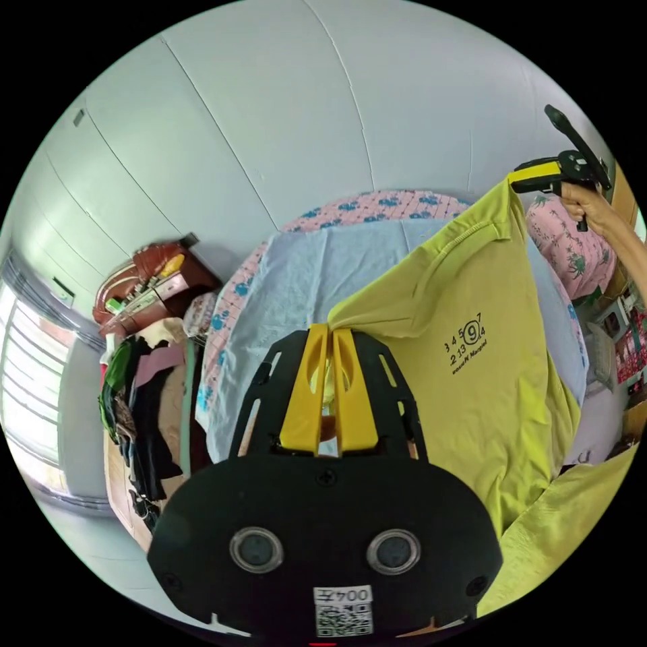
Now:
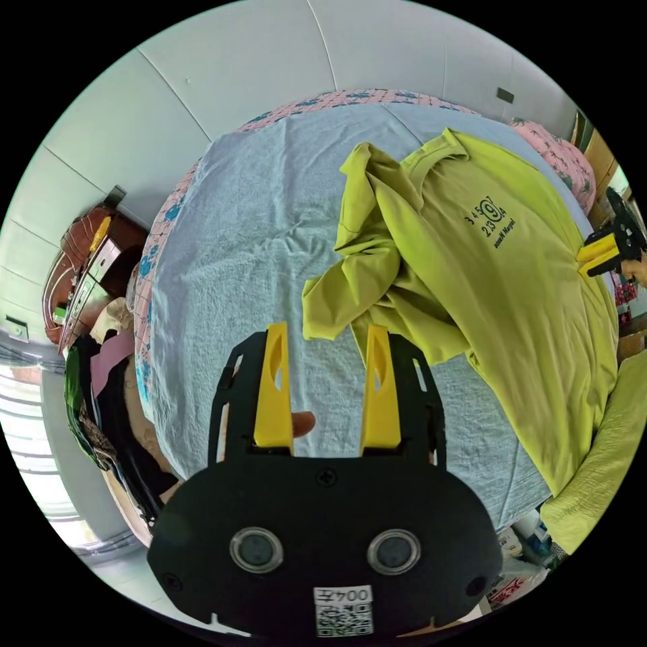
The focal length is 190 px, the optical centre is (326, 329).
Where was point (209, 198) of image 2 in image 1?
[269, 295]
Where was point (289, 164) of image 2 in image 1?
[321, 287]
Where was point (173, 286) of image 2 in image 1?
[240, 352]
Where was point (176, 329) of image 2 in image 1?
[238, 376]
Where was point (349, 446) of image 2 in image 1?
hidden
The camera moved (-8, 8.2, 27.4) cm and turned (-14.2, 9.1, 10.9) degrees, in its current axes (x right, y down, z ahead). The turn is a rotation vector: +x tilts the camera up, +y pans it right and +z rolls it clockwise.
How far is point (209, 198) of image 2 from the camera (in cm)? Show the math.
Same point in image 1: (269, 295)
Lens distortion: too large to triangulate
Depth ≈ 35.8 cm
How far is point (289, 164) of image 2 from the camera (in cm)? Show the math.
Same point in image 1: (321, 287)
Lens distortion: too large to triangulate
Depth ≈ 32.8 cm
